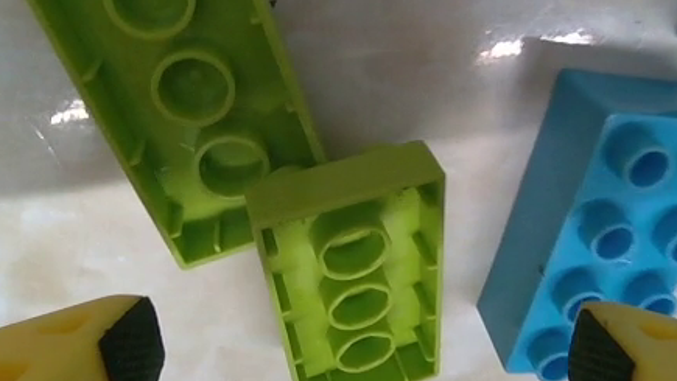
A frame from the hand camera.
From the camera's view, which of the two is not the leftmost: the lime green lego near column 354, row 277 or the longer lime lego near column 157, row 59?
The lime green lego.
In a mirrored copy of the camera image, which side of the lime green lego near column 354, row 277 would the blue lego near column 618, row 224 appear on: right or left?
Left.
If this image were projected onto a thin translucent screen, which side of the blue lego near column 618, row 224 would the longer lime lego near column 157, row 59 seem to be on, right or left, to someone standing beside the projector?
Left.
